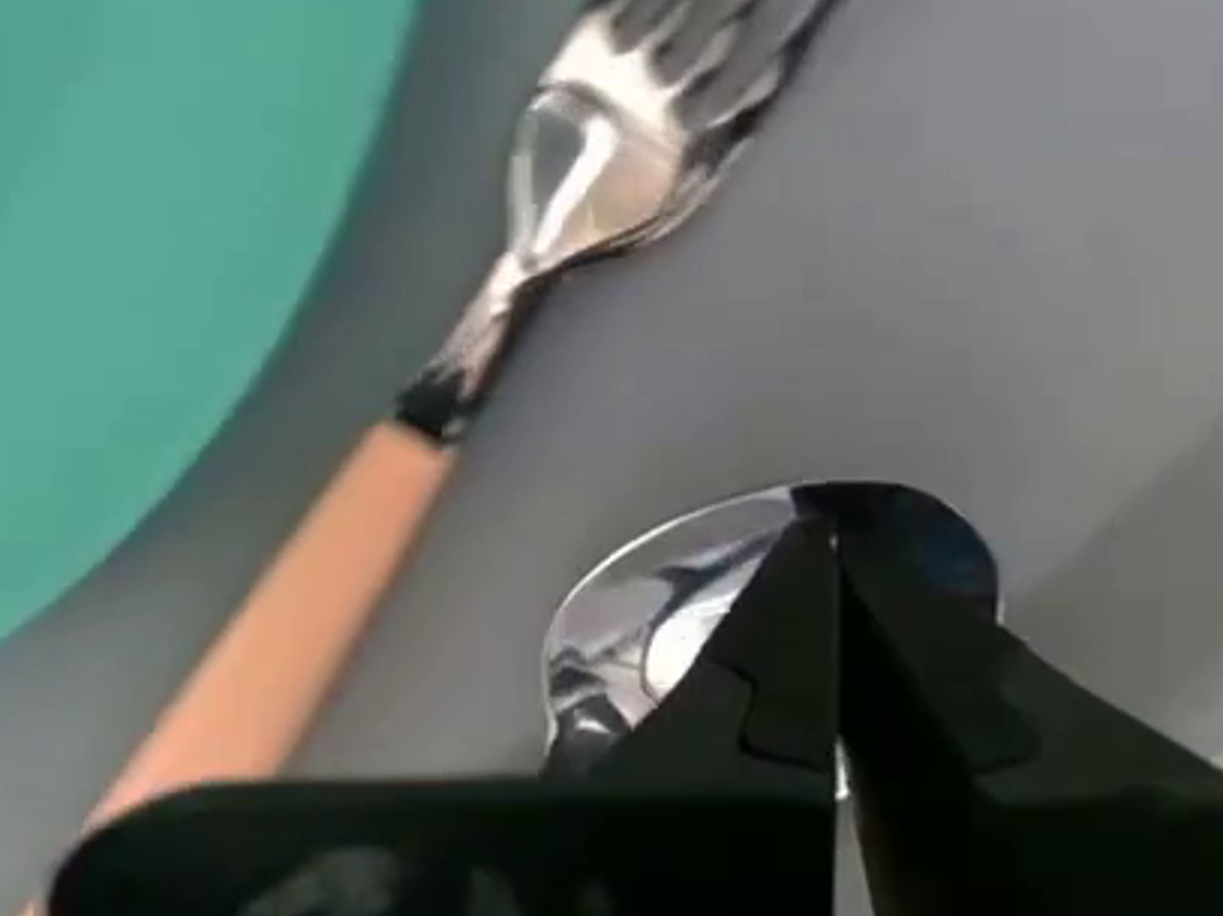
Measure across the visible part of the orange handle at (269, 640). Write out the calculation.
Actual size: about 1.4 cm
Endpoints: (235, 616), (328, 683)
Size in the image = sqrt((328 - 235)^2 + (683 - 616)^2) = 115 px
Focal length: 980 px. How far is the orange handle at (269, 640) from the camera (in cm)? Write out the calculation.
Depth = focal length * actual size / size in the image = 980 * 1.4 / 115 = 11.9 cm
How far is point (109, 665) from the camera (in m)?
0.132
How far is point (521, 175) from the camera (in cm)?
11.9
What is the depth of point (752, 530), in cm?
12.9
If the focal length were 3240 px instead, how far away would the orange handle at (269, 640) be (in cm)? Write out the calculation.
Depth = focal length * actual size / size in the image = 3240 * 1.4 / 115 = 39.4 cm
